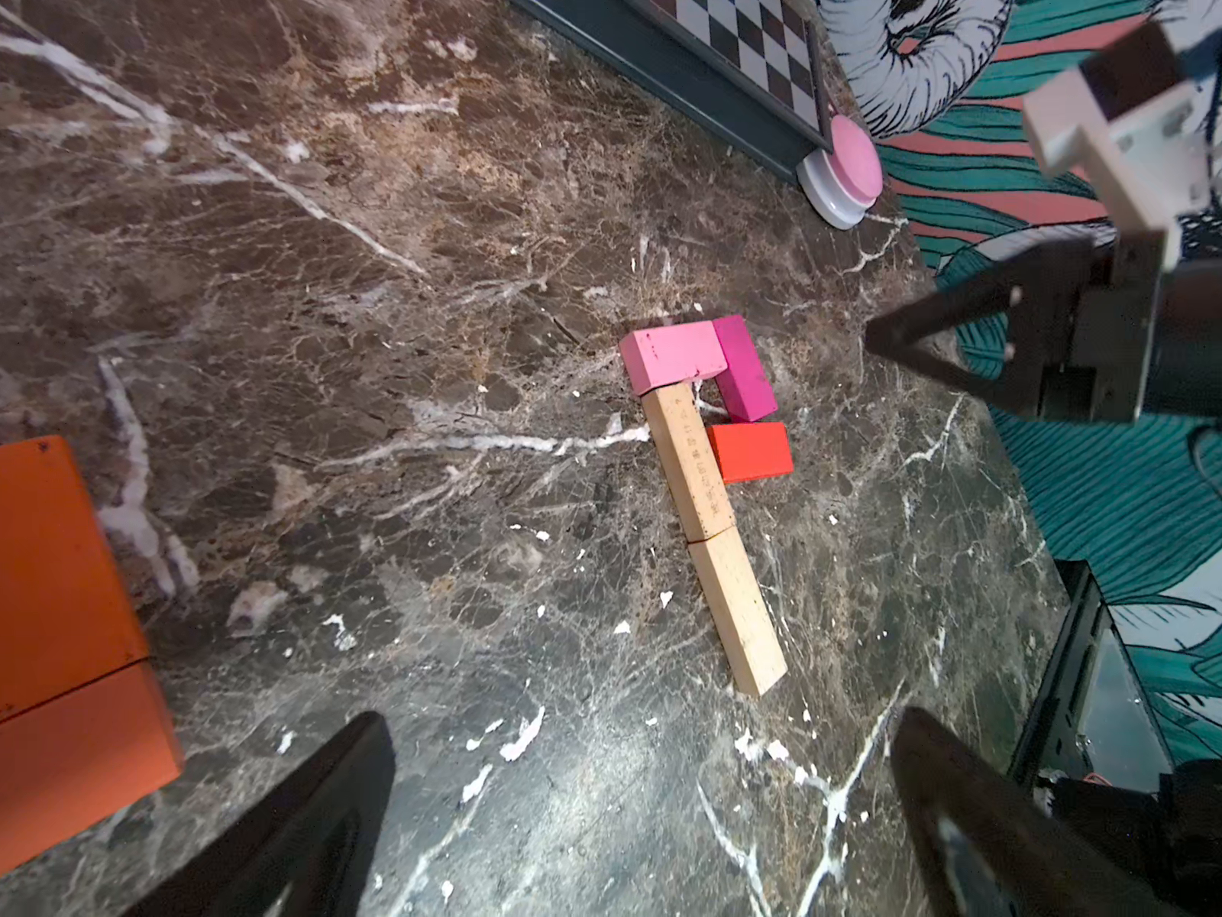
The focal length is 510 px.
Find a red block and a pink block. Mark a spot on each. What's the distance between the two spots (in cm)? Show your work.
Red block: pixel (754, 453), depth ≈ 29.0 cm
Pink block: pixel (744, 383), depth ≈ 30.1 cm
Gap in the image plane ≈ 3.8 cm
Depth gap = 30.1 − 29.0 = 1.1 cm
Total distance = √(gap in the image plane² + depth gap²) = √(3.8² + 1.1²) = 4.0 cm
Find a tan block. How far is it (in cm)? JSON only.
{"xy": [723, 568], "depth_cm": 25.8}
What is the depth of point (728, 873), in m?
0.234
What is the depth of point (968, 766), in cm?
7.6
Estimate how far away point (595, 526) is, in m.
0.239
